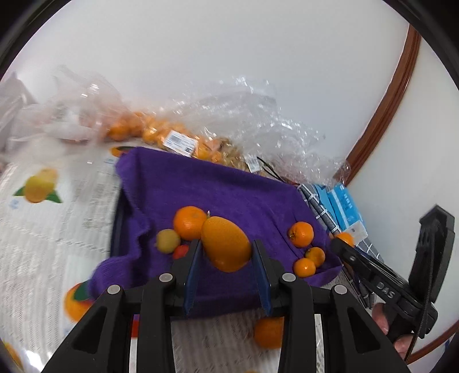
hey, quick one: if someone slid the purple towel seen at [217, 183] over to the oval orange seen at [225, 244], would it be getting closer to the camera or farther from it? Closer.
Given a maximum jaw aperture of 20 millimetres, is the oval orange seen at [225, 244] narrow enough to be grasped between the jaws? No.
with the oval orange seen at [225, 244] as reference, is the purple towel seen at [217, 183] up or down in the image Up.
